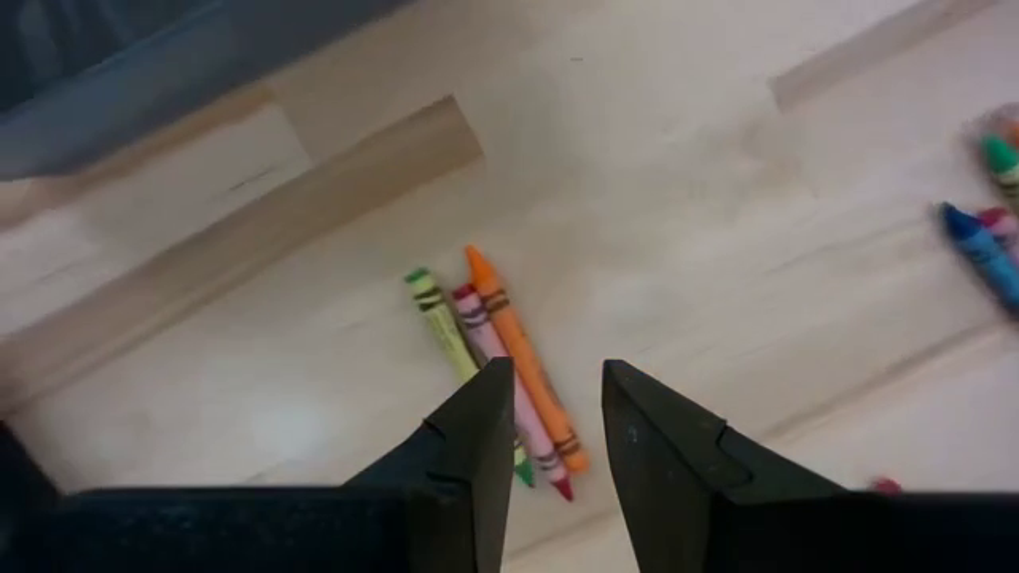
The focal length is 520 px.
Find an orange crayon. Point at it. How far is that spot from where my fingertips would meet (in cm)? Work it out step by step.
Where the fingertips would meet: pixel (561, 381), depth ≈ 11.0 cm
Orange crayon: pixel (550, 408), depth ≈ 18.7 cm
Forward = object depth − fingertip depth = 18.7 − 11.0 = 7.7 cm
Right of the fingertips ≈ 0.3 cm
Down from the fingertips ≈ 2.3 cm
Straight-line distance = √(forward² + right² + down²) = √(7.7² + 0.3² + 2.3²) = 8.0 cm
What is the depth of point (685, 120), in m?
0.172
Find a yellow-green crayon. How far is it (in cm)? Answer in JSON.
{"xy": [425, 292], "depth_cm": 17.7}
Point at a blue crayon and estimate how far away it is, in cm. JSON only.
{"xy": [975, 241], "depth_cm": 17.7}
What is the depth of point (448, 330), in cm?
17.9
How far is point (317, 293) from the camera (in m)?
0.182
